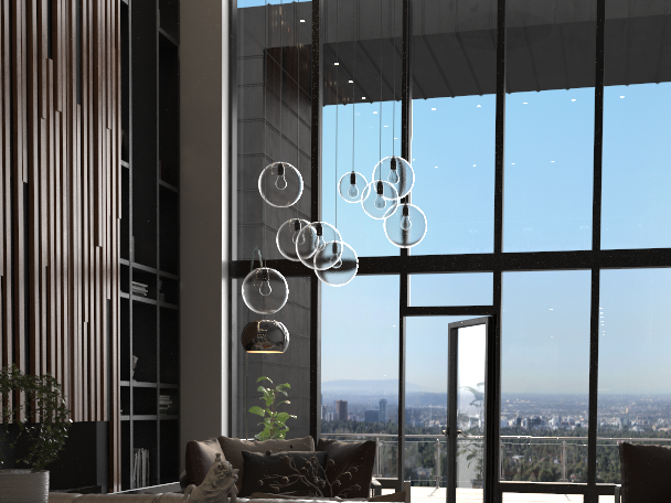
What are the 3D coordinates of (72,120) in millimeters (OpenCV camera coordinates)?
(-1898, -911, 7418)

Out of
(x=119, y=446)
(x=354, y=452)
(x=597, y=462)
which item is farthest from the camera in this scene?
(x=597, y=462)

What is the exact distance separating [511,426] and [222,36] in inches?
177

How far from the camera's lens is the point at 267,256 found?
947 cm

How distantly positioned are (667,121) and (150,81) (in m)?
4.56

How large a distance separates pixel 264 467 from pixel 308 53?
13.9 feet

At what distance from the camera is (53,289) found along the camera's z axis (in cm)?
697

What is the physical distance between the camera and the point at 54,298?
23.0 feet

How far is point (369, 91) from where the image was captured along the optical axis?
30.9 feet

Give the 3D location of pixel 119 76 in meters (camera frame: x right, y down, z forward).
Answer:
(-1.70, -1.34, 8.16)

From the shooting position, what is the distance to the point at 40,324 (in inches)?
269

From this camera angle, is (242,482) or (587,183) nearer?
(242,482)

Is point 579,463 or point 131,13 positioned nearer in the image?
point 579,463

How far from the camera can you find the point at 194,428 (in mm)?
9127

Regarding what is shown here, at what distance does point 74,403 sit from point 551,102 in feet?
16.0

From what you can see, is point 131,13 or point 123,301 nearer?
point 123,301

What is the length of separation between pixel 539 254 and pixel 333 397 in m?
2.30

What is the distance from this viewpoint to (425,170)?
917 cm

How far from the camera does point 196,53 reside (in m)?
9.67

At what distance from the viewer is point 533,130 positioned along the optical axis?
8.95m

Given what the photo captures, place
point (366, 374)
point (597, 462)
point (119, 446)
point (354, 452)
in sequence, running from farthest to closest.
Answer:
1. point (366, 374)
2. point (597, 462)
3. point (119, 446)
4. point (354, 452)

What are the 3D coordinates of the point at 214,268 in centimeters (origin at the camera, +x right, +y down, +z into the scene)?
(-114, 17, 931)

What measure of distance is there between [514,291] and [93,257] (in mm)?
3666
